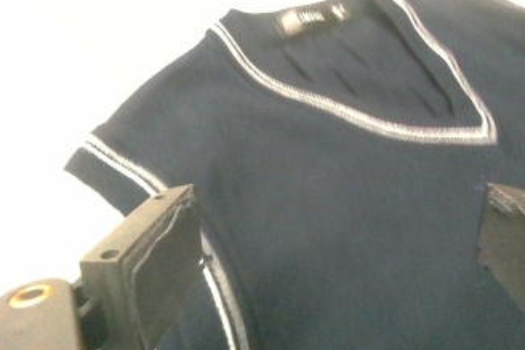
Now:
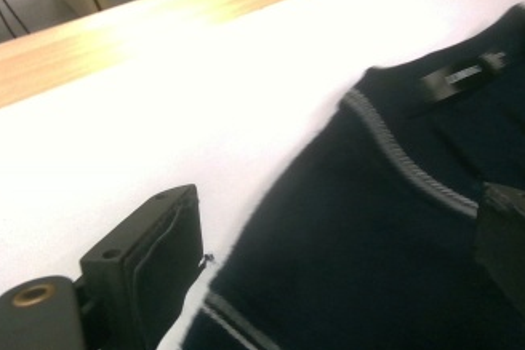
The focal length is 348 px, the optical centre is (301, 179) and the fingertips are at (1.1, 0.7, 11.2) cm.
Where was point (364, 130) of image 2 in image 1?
[228, 55]
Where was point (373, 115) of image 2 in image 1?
[234, 45]
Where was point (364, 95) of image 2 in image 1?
[228, 30]
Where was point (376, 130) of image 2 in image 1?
[239, 56]
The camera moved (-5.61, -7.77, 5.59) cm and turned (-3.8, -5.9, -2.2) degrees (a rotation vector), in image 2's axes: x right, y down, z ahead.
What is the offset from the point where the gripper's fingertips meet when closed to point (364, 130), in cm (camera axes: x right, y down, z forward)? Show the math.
Match in image 1: (228, 55)
Lens distortion: small
Without the rotation = (228, 55) rotated by (3.8, 5.9, 2.2) degrees = (269, 28)
Shift in y = 28 − 130 = -102 px
Pixels from centre = 28 − 179 = -151 px
Depth = (focal length × move down − pixels from centre × move ahead) / shift = (348 × (-7.77) − (-151) × 5.59) / (-102) = (-2703.96 − (-844.09)) / (-102) = -1859.87 / (-102) = 18.2 cm
Right of the camera = (x − centre x) × depth / focal length = (364 − 301) × 18.2 / 348 = 3.3 cm
Down from the camera = (y − centre y) × depth / focal length = (130 − 179) × 18.2 / 348 = -2.6 cm
From the fingertips = (right, down, depth) − fingertips = (3.3, -2.6, 18.2) − (1.1, 0.7, 11.2) = (2.2, -3.3, 7.0) cm
Between the fingers? no
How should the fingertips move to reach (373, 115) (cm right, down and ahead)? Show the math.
Match in image 1: (234, 45)
Lens distortion: small
Without the rotation = (234, 45) rotated by (3.8, 5.9, 2.2) degrees = (275, 18)
Shift in x = 275 − 373 = -98 px
Pixels from centre = 275 − 301 = -26 px
Depth = (focal length × move right − pixels from centre × move ahead) / shift = (348 × (-5.61) − (-26) × 5.59) / (-98) = (-1952.28 − (-145.34)) / (-98) = -1806.94 / (-98) = 18.4 cm
Right of the camera = (x − centre x) × depth / focal length = (373 − 301) × 18.4 / 348 = 3.8 cm
Down from the camera = (y − centre y) × depth / focal length = (115 − 179) × 18.4 / 348 = -3.4 cm
From the fingertips = (right, down, depth) − fingertips = (3.8, -3.4, 18.4) − (1.1, 0.7, 11.2) = (2.7, -4.1, 7.2) cm
Between the fingers? no
